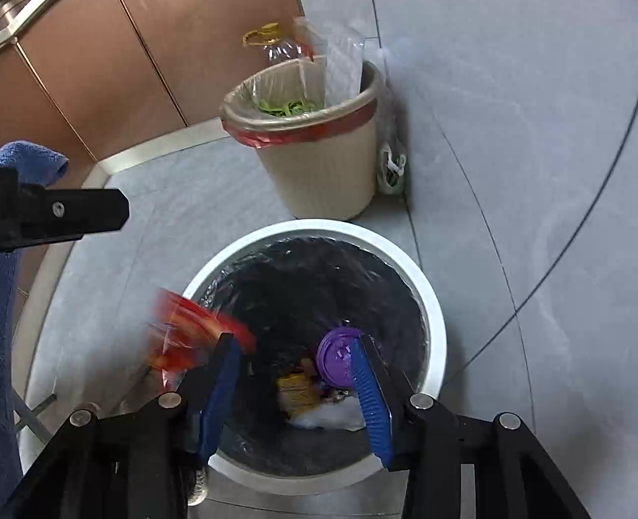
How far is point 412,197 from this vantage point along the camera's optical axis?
56.1 centimetres

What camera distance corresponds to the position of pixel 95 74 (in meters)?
0.640

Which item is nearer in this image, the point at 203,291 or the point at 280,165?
the point at 203,291

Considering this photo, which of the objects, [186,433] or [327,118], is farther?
[327,118]

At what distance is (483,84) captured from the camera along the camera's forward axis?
170mm

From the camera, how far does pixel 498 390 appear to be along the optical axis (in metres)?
0.202

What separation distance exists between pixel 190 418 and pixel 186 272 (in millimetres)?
640

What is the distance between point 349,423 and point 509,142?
32.7 cm

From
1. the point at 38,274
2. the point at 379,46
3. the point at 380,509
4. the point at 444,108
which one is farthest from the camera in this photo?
the point at 38,274

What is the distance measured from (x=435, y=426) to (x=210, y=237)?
69.6 centimetres

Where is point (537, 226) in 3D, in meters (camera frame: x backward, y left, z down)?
(-0.143, -0.126, -0.019)

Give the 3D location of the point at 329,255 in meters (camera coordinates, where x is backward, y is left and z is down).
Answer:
(-0.316, -0.011, -0.004)

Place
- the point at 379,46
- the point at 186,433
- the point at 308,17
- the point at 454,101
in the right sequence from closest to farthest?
the point at 186,433, the point at 454,101, the point at 308,17, the point at 379,46

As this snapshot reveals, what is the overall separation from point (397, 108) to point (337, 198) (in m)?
0.210

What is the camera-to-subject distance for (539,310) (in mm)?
146

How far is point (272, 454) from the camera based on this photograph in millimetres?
230

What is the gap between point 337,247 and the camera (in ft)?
0.996

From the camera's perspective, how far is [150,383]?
0.499 metres

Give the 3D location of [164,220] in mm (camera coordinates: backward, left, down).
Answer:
(-766, 421, -108)

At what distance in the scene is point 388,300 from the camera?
11.97 inches

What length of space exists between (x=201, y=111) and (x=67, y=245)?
0.648 m

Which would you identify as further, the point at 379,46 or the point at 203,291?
the point at 379,46

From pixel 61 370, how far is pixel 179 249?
1.554 ft
